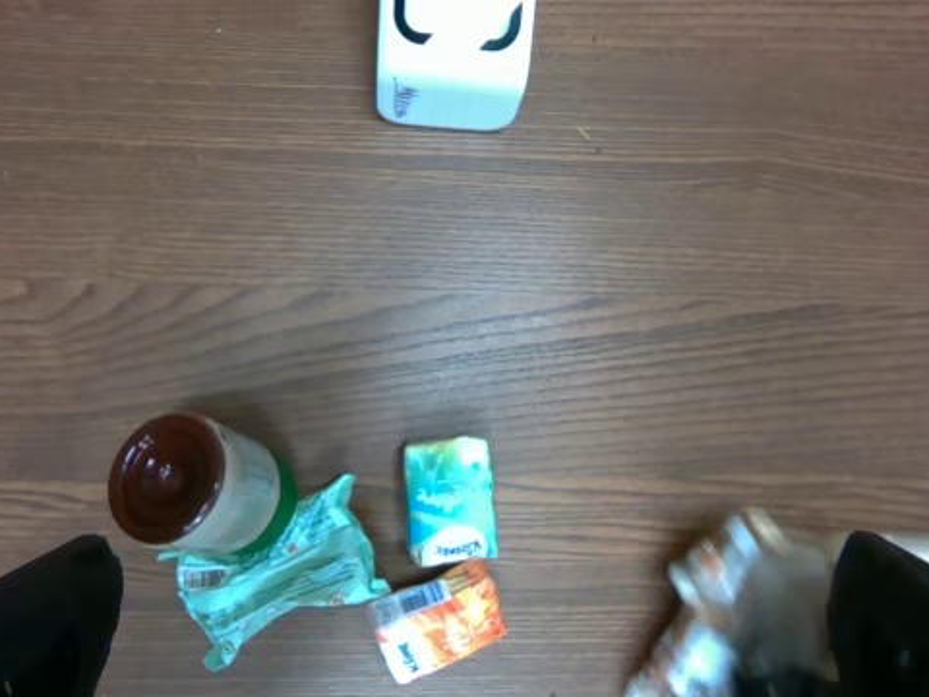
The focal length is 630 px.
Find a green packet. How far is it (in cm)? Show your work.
Position in the image: (312, 572)
Endpoints: (189, 612), (364, 535)
Span in the image = √((364 - 189)² + (612 - 535)²) = 191 px
True span ≈ 10.9 cm
Depth = focal length · true span / span in the image = 630 · 10.9 / 191 = 36.0 cm
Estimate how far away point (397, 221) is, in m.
0.414
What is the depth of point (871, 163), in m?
0.455
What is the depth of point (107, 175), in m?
0.395
